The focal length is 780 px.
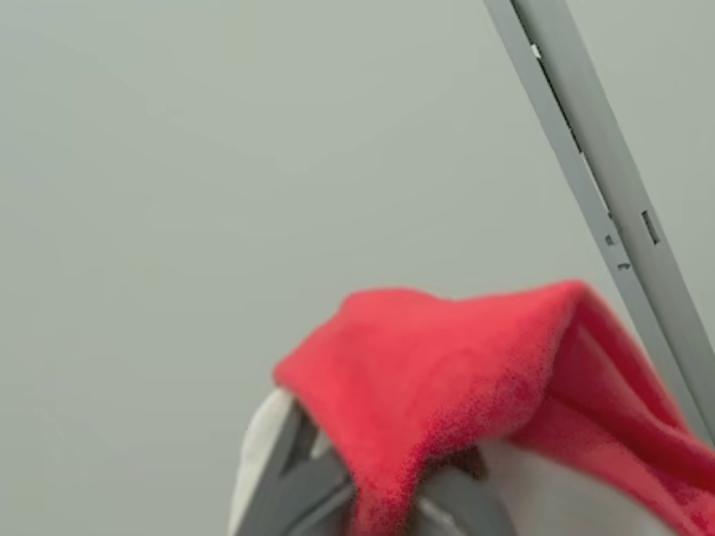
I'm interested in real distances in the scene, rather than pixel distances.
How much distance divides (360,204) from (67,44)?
0.785 ft

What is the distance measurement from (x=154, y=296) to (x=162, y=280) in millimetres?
13

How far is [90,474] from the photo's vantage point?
0.52 metres

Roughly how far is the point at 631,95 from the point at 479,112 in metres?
0.17

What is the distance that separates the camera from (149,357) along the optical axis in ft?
1.78

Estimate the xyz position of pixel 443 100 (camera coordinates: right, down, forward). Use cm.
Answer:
(7.3, -13.9, 67.6)

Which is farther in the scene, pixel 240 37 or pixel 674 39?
pixel 674 39

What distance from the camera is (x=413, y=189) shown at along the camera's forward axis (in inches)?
25.79

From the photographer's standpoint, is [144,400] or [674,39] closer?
[144,400]

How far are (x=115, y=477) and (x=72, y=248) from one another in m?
0.16

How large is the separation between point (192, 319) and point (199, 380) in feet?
0.15

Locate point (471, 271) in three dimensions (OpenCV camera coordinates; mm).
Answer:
(98, 4, 676)

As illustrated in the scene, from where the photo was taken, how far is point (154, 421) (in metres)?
0.54

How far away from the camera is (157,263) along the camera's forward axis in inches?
21.75

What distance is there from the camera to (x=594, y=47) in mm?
746

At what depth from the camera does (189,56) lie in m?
0.57

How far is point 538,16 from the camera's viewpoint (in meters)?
0.72

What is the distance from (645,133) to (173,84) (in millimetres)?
454

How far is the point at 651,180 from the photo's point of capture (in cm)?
77.0

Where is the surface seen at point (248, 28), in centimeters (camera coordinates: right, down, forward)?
(-8.0, -17.5, 59.6)
